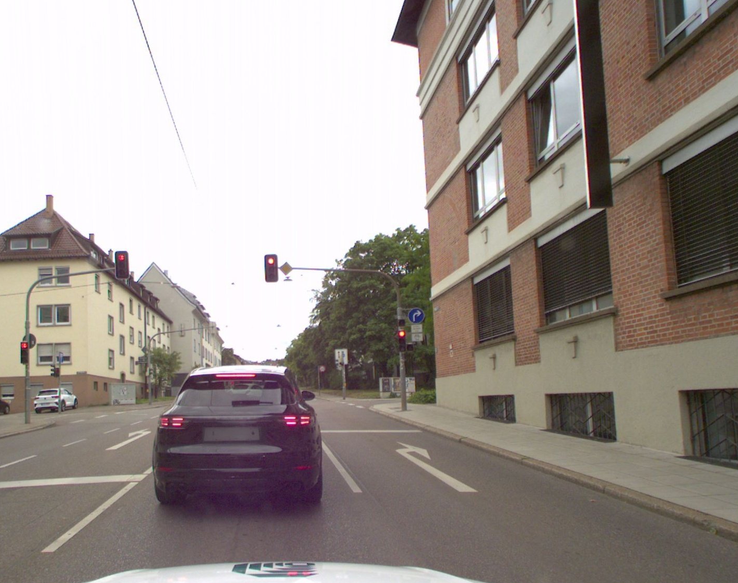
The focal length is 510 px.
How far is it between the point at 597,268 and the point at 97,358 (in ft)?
116

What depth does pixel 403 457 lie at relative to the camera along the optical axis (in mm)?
9166

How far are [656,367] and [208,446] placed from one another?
781cm

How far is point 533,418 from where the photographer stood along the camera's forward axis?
13234 millimetres

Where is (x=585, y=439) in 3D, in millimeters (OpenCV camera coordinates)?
(4050, 2907, 10564)

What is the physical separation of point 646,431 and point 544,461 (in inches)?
89.5

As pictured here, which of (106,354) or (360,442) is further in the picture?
(106,354)

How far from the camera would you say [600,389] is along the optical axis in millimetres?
10847

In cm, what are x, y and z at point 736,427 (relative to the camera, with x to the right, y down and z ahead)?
(513, 202, 832)

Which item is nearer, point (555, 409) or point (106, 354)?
point (555, 409)

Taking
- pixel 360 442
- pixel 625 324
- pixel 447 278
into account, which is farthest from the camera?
pixel 447 278

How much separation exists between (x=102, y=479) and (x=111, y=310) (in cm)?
3812

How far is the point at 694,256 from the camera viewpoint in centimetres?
911

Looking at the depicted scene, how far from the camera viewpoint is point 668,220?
9.73 metres

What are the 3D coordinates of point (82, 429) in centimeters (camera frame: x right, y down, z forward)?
(-984, 458, 1540)

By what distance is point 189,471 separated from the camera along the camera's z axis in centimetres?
493

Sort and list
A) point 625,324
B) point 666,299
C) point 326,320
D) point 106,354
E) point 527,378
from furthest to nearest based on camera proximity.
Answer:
point 326,320
point 106,354
point 527,378
point 625,324
point 666,299

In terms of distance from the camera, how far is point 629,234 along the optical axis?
1043cm

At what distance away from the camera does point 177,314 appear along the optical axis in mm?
65431

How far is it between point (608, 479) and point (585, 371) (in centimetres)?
445

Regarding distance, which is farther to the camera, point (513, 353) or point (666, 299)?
point (513, 353)

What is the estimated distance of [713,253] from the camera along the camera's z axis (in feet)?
29.0

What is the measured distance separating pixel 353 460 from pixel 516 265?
7.65 m
